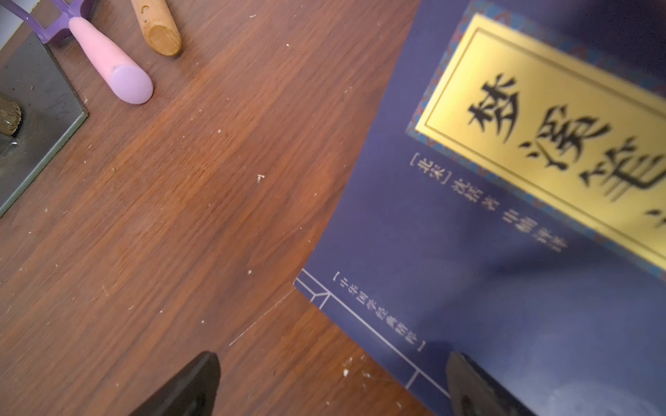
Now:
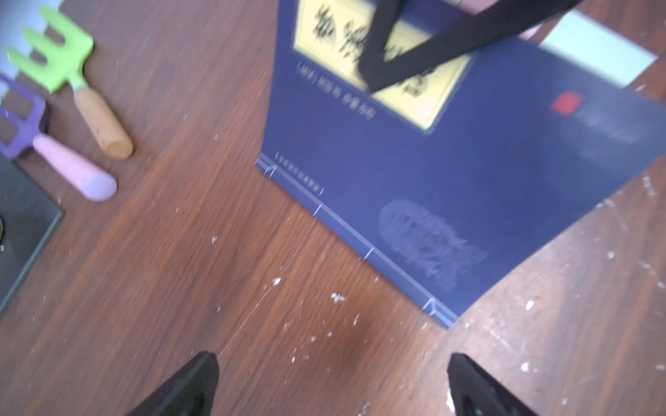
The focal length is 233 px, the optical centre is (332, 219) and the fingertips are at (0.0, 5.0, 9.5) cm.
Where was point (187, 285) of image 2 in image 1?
[214, 230]
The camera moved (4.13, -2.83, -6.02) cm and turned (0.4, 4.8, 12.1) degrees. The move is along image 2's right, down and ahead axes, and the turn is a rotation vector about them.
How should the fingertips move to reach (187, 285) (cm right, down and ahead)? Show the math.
Match in image 1: (214, 230)
Lens distortion: small, but non-square pixels can throw off triangulation
Estimated depth ~ 19.8 cm
Right of the camera ~ -12.3 cm
Down from the camera ~ 5.2 cm
Offset = (right, down, depth) - fingertips = (-12.3, 5.2, 19.8) - (0.0, 5.0, 9.5) = (-12.3, 0.2, 10.3) cm
Between the fingers? no
